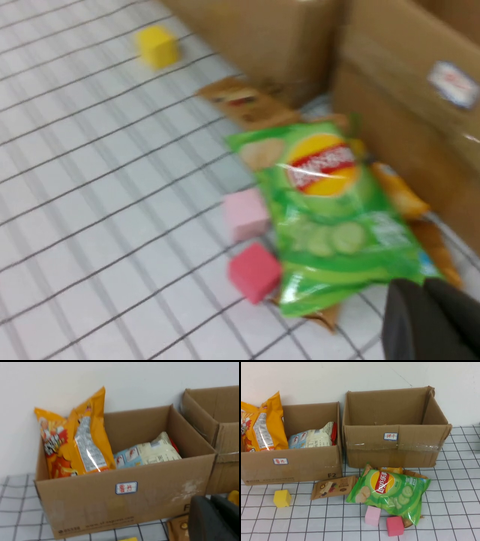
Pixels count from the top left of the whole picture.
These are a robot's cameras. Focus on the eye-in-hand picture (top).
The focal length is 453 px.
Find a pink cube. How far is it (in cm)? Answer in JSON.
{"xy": [246, 214], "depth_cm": 43.1}
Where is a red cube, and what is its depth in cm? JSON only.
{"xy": [255, 272], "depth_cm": 40.0}
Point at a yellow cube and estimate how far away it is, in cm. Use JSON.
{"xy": [158, 46], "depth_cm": 53.9}
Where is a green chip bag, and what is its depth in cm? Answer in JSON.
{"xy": [330, 210], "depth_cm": 38.3}
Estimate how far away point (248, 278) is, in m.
0.396
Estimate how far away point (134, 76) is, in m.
0.558
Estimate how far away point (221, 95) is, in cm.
53.1
